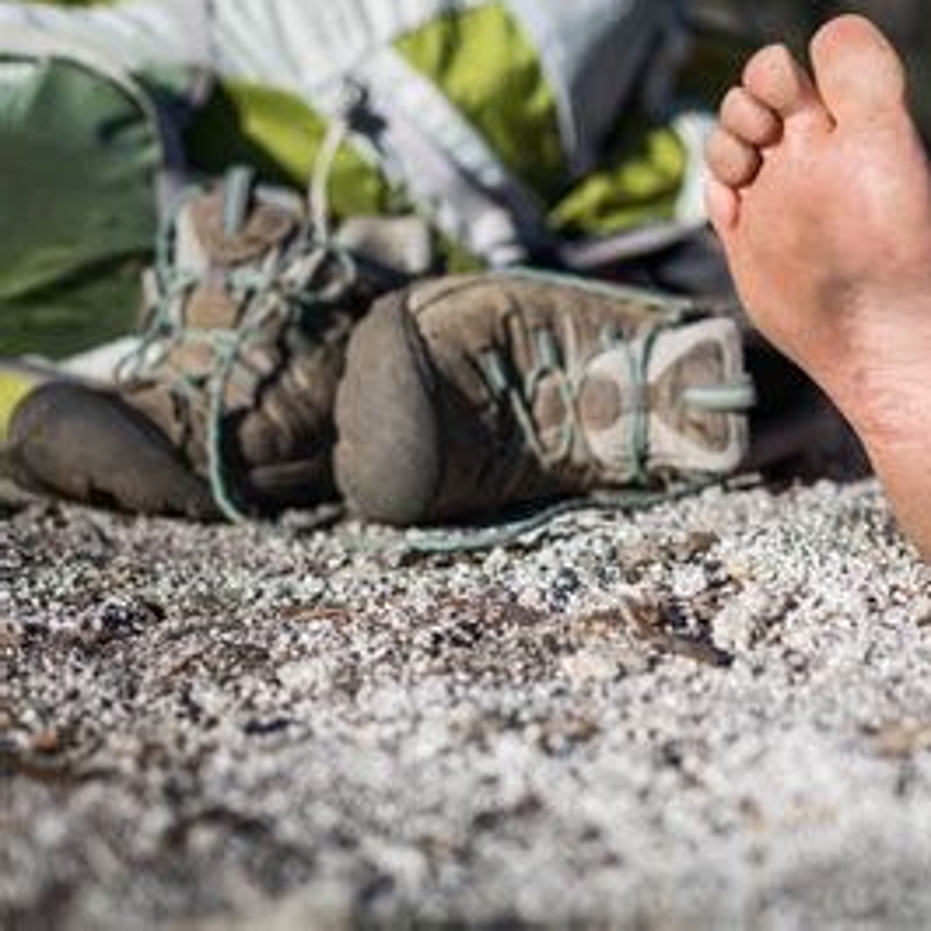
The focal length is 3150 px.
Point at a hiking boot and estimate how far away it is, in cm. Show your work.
Position in the image: (533, 397)
Endpoints: (337, 414), (747, 376)
Span in pixels = sqrt((747 - 337)^2 + (414 - 376)^2) = 412 px
Physical span: about 19.0 cm
Depth = focal length * physical span / span in pixels = 3150 * 19.0 / 412 = 145.3 cm
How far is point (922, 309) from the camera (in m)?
1.24
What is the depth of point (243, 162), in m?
1.59
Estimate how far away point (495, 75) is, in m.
1.62
